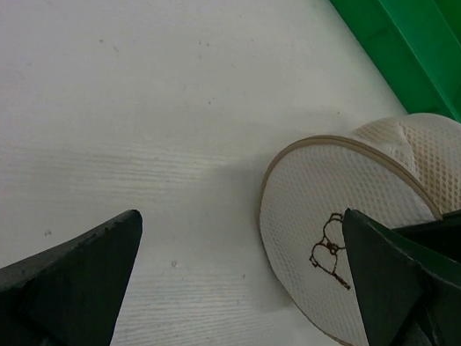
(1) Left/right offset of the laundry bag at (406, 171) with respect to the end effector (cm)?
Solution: Estimate: 9.6 cm right.
